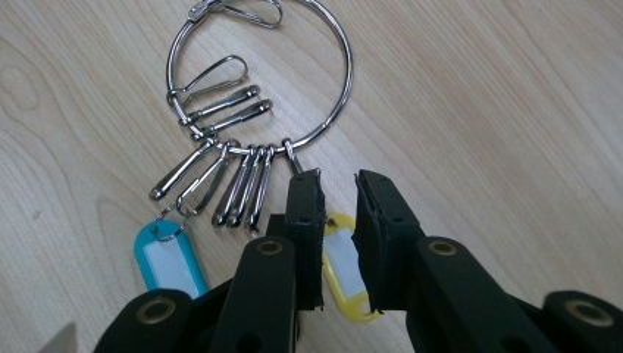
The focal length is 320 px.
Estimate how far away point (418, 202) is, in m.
0.15
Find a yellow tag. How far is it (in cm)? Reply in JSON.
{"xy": [341, 265], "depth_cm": 13.7}
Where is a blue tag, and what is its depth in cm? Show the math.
Pixel: (168, 259)
Edges: (141, 272), (193, 252)
Size in pixels = sqrt((193 - 141)^2 + (272 - 252)^2) = 56 px
True size: about 2.2 cm
Distance from the camera = focal length * true size / size in pixels = 320 * 2.2 / 56 = 12.6 cm
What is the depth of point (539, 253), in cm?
14.7
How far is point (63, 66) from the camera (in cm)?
14.6
